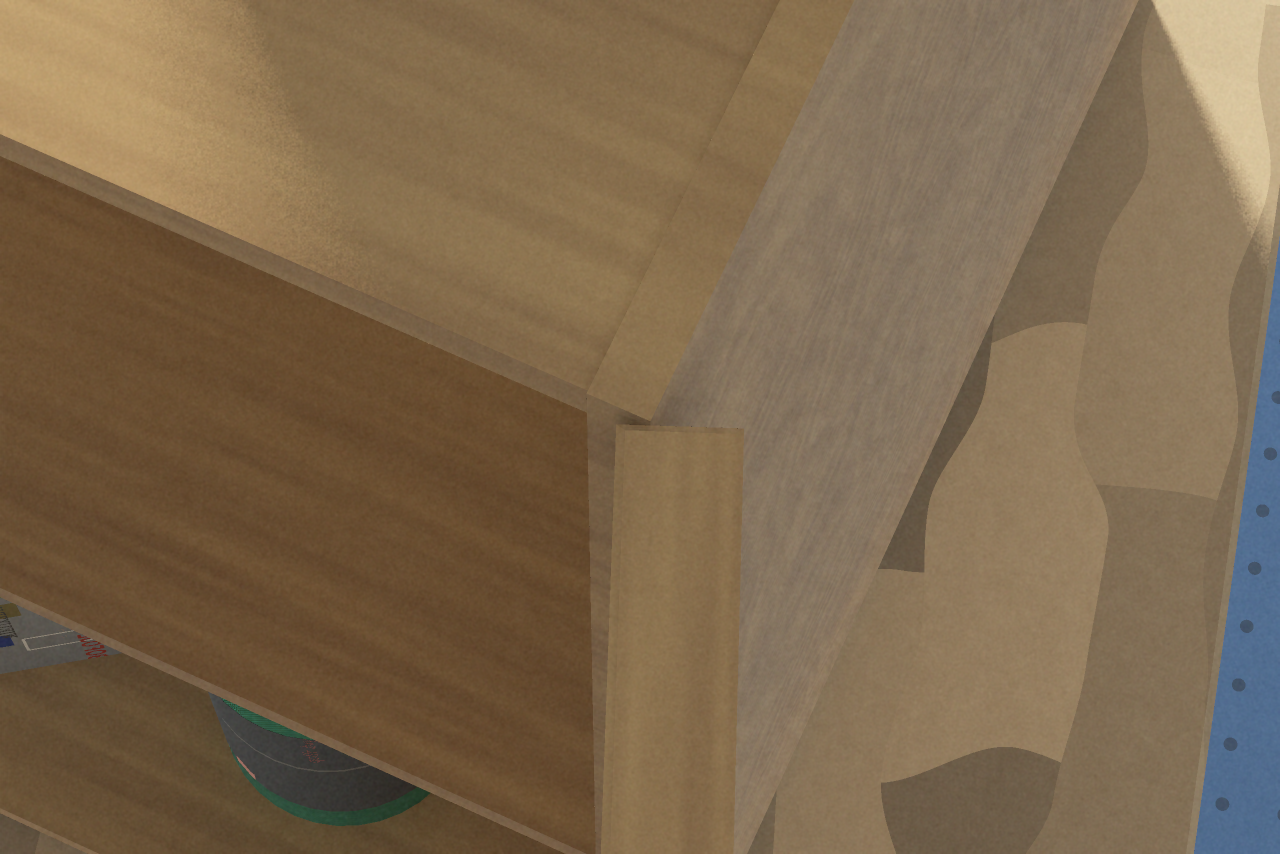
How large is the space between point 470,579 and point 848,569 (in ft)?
0.579

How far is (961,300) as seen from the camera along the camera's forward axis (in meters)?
0.814

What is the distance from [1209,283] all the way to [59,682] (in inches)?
11.54

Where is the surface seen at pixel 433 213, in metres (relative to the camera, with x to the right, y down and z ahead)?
(-0.023, -0.024, 0.433)

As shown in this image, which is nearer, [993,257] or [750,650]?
[750,650]

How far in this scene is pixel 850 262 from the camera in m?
0.560

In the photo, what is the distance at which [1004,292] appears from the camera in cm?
94.7

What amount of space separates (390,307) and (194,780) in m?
0.485

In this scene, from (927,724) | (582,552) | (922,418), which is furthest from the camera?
(927,724)

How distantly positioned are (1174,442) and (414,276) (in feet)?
1.739

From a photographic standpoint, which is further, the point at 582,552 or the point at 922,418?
the point at 922,418

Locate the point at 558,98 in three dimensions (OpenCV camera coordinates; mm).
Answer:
(-9, -37, 437)

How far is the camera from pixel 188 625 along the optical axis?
2.180 feet

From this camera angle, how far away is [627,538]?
421 mm

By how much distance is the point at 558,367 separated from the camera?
42.7 centimetres

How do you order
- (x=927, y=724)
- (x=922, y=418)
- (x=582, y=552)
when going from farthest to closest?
(x=927, y=724)
(x=922, y=418)
(x=582, y=552)

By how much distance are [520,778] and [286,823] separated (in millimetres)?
250

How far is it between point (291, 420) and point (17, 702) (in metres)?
0.253

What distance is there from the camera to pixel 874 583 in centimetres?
92.5

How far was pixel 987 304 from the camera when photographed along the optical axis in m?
0.904

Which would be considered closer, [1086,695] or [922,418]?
[922,418]

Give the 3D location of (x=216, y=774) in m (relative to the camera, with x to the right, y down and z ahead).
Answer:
(-0.098, 0.080, 0.900)

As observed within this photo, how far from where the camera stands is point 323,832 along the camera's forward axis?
2.940ft
